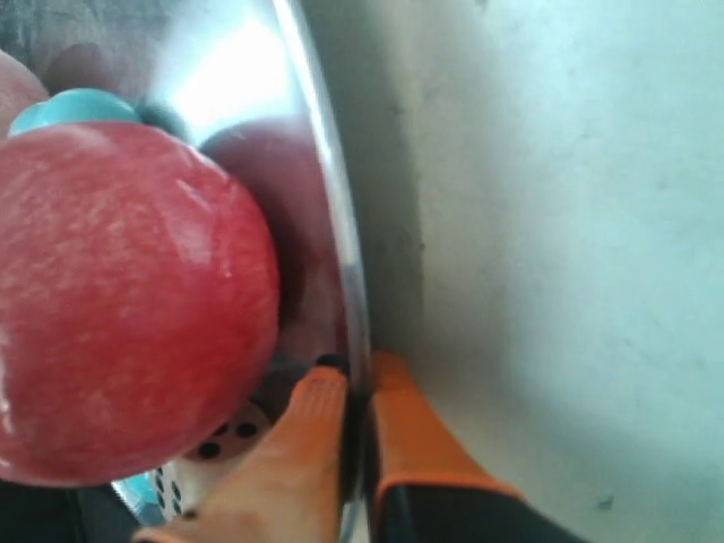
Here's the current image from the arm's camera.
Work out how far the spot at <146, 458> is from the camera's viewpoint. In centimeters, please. 10.4 centimetres or so.
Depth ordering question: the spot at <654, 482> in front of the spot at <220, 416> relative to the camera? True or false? true
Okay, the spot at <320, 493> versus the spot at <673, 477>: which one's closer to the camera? The spot at <320, 493>, I think.
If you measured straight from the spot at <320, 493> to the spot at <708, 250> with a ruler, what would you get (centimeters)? Looks like 6.1 centimetres.
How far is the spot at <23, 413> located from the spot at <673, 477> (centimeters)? roughly 10.5 centimetres
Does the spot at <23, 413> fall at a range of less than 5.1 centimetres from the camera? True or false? false
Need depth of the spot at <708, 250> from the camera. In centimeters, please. About 7.8 centimetres from the camera.
